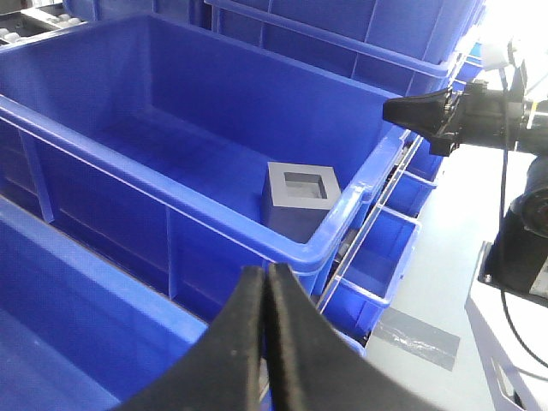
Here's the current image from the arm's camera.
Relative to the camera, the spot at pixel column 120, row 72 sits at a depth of 65 centimeters.
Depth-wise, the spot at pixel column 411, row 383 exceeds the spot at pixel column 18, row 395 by 78 centimeters.
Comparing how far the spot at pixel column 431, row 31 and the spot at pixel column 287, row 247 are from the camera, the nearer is the spot at pixel column 287, row 247.
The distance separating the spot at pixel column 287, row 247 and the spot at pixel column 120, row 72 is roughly 47 centimeters.
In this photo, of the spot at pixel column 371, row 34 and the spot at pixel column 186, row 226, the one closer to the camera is the spot at pixel column 186, row 226.
